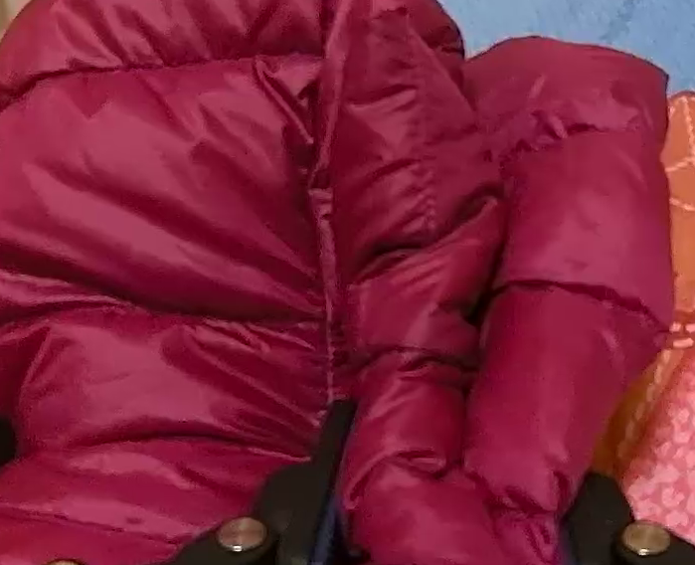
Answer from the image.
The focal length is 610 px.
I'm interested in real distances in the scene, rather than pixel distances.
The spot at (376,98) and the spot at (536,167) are 33 mm apart.
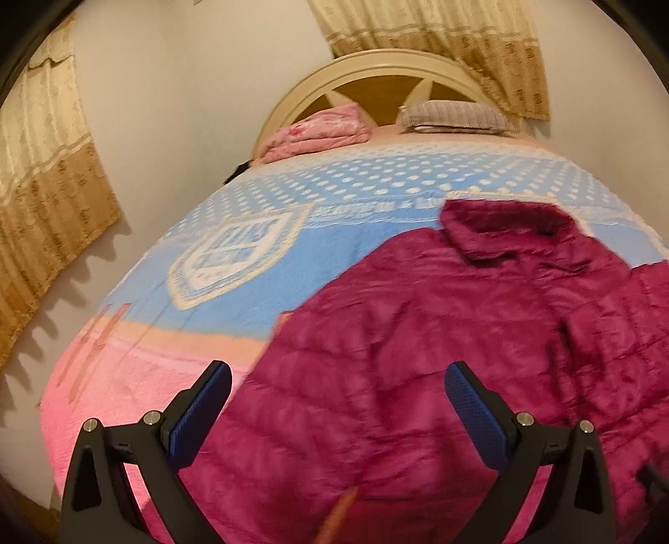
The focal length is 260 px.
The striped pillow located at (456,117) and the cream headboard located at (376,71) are 554 mm apart.
